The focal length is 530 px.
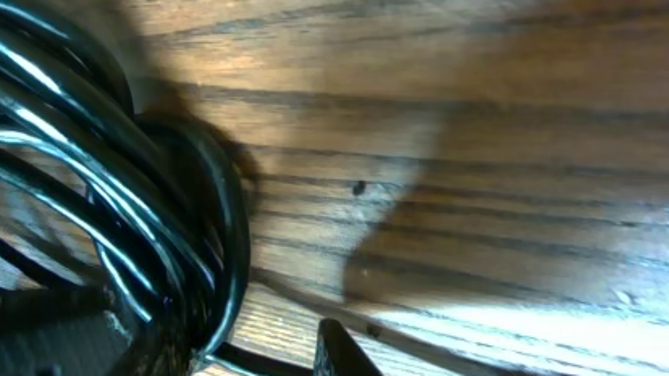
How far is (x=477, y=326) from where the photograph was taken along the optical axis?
95mm

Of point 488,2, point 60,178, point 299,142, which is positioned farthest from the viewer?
point 60,178

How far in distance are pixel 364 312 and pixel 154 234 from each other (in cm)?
4.2

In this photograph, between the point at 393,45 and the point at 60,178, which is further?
the point at 60,178

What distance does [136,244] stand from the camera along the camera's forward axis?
9.8cm

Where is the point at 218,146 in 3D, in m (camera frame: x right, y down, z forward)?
(-0.021, -0.007, 0.091)

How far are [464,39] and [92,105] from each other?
0.058m

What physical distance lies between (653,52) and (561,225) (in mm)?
26

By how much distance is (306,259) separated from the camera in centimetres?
10.1

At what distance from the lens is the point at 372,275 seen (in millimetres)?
97

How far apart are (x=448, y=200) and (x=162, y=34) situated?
5.3cm

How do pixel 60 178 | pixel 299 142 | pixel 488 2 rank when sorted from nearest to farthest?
pixel 488 2 → pixel 299 142 → pixel 60 178

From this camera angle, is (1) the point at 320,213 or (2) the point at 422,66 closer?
(2) the point at 422,66

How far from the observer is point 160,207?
0.089 m

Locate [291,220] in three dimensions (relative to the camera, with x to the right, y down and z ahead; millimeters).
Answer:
(-8, 6, 97)

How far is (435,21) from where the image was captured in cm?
6.7

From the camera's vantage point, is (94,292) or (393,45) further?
(94,292)

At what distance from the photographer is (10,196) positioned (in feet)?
0.419

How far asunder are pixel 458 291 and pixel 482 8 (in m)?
0.047

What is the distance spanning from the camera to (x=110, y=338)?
108mm

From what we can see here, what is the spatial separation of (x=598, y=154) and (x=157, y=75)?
0.068 m

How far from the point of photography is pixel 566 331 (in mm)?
88

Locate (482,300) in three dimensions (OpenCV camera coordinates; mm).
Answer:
(24, 18, 91)
